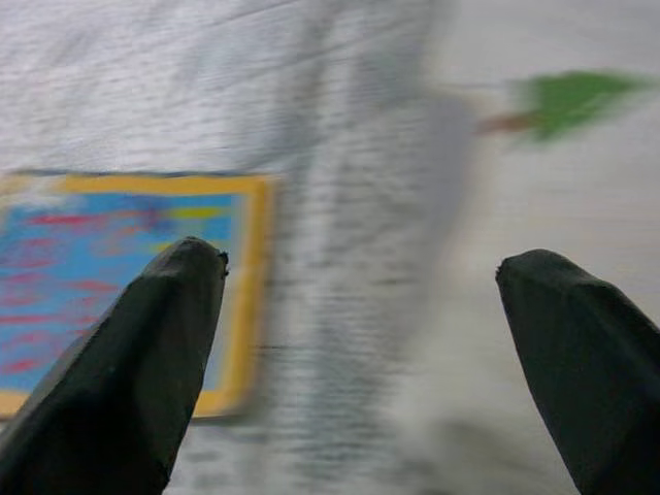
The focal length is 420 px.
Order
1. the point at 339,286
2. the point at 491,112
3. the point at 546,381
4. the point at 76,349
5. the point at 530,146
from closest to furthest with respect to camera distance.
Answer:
the point at 76,349
the point at 546,381
the point at 530,146
the point at 491,112
the point at 339,286

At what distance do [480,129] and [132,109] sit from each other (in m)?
0.30

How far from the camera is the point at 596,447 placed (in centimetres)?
6.8

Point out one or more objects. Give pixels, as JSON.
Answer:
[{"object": "book", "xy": [114, 279]}]

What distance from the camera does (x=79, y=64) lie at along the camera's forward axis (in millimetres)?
411

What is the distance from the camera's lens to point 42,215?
0.29 m

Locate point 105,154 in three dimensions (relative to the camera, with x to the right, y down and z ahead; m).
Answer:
(-0.182, -0.072, 0.335)

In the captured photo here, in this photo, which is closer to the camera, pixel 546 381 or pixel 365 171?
pixel 546 381

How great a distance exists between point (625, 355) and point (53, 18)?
23.46 inches

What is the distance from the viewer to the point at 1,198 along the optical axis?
1.011 feet

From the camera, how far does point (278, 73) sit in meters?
0.39

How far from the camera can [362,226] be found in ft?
0.94

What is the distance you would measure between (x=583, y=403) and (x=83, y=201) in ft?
1.06

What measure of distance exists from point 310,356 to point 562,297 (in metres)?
0.18

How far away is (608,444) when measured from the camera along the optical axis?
6.5cm

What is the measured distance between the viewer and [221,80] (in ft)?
1.26

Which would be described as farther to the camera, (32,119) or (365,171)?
(32,119)

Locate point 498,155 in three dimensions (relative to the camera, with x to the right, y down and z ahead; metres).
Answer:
(0.075, -0.040, 0.187)
